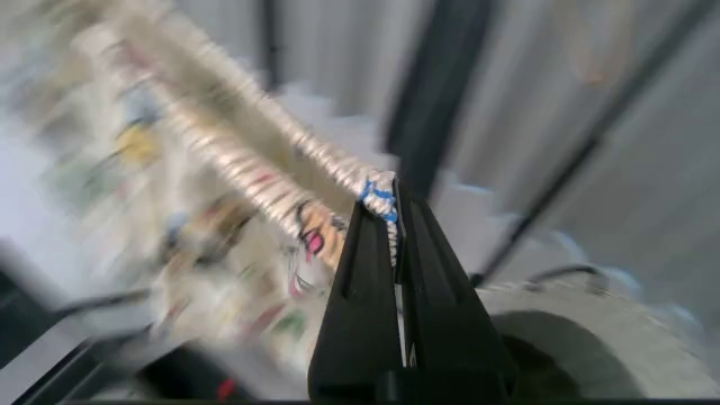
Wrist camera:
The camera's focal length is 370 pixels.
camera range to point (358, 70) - 150cm.
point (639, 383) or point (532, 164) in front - Point (639, 383).
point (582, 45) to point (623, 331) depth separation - 21cm.
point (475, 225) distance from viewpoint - 139cm.
